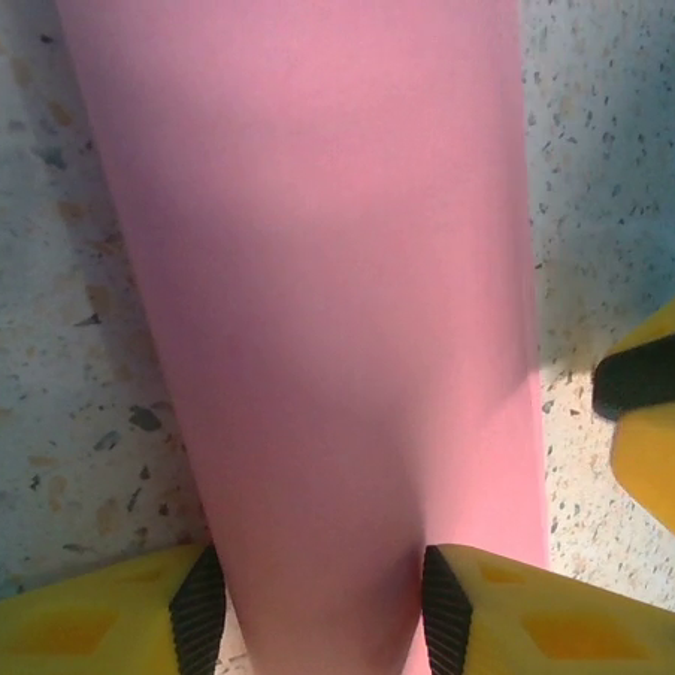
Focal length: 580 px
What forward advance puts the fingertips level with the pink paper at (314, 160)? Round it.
approximately 2 cm

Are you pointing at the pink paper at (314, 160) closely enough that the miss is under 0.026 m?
no

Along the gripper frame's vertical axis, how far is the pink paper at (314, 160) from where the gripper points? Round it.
up: 6 cm

